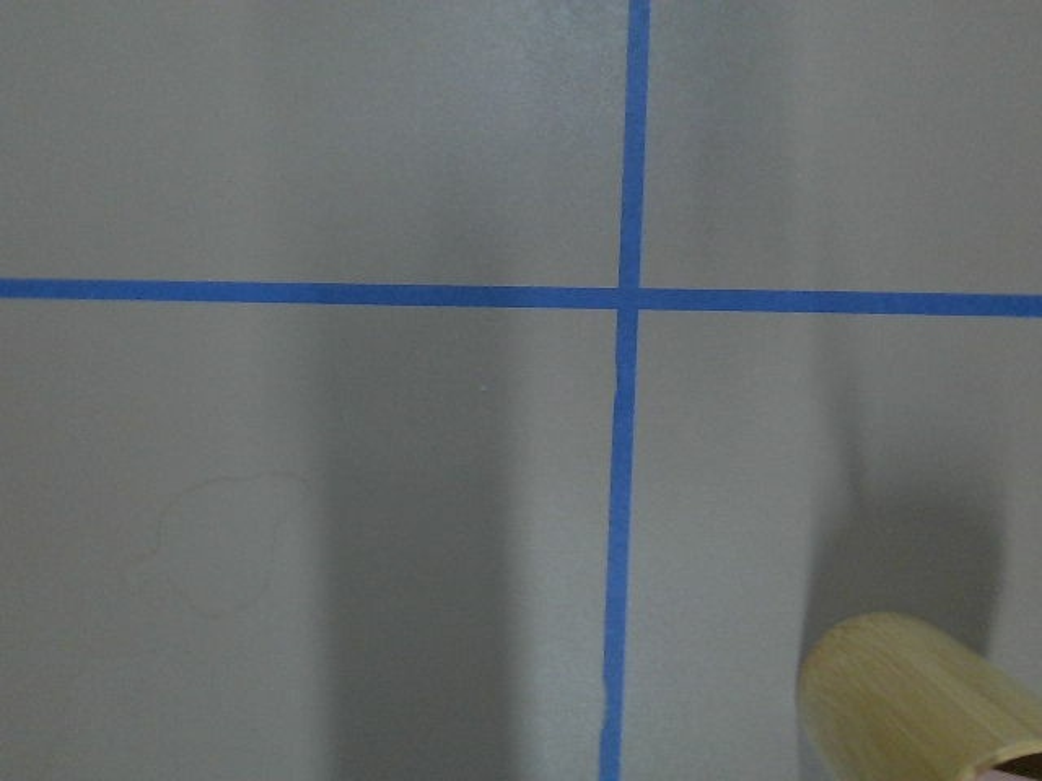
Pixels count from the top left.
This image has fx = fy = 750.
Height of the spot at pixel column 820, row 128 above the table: 0.0 centimetres
